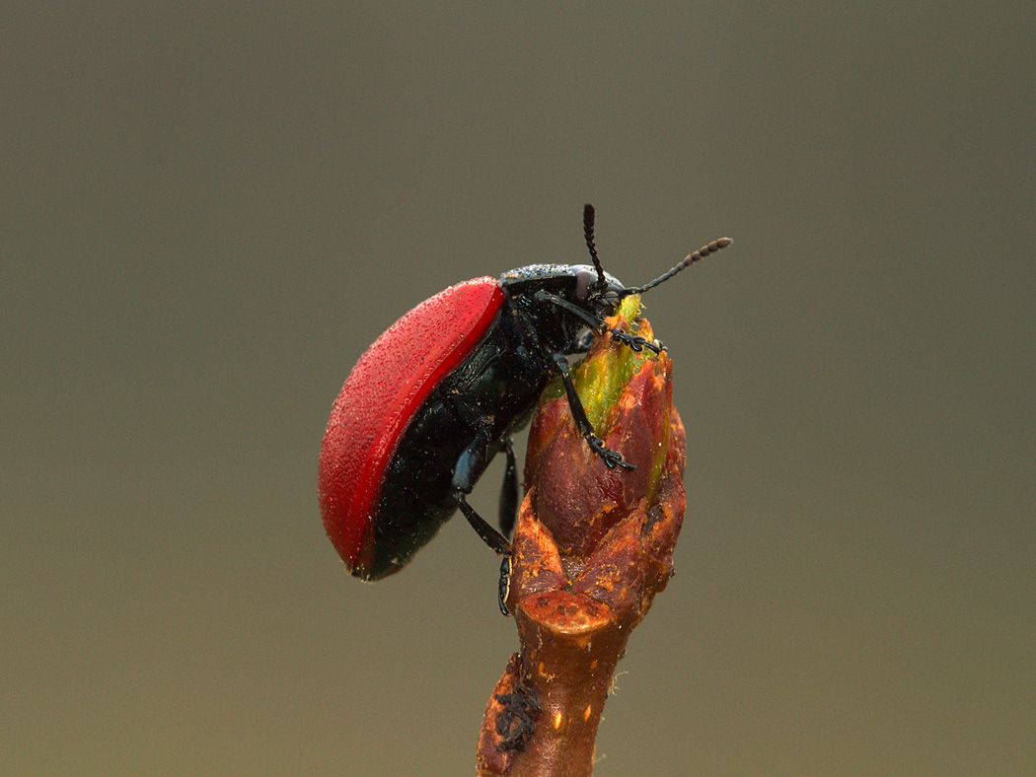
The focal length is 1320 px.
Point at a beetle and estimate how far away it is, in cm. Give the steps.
Location: (461, 403)
Edges: (331, 539), (722, 239)
Apparent size = sqrt((722 - 331)**2 + (539 - 239)**2) = 493 px
Physical size ~ 1.4 cm
Depth = focal length * physical size / apparent size = 1320 * 1.4 / 493 = 3.7 cm
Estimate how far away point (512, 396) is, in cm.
3.8
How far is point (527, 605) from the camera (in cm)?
2.6
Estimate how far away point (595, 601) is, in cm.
2.6
